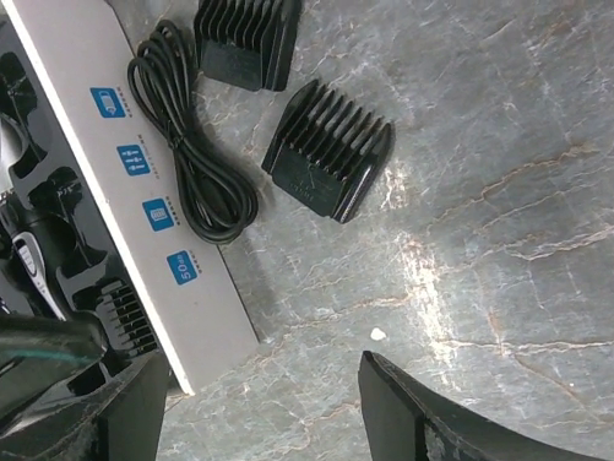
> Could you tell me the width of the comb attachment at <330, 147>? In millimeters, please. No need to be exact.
49 mm.
